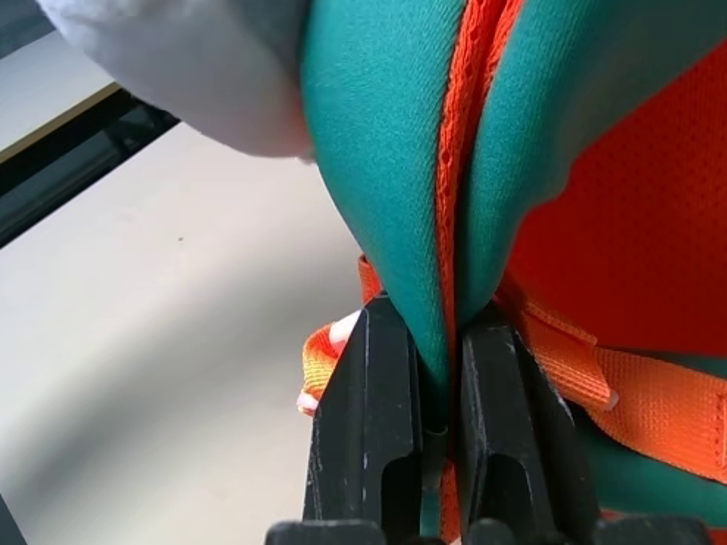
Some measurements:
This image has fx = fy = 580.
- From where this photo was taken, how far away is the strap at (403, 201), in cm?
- 9.5 centimeters
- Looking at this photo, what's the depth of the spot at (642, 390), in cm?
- 12.8 centimeters
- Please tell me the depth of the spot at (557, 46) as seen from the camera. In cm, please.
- 7.6 centimeters
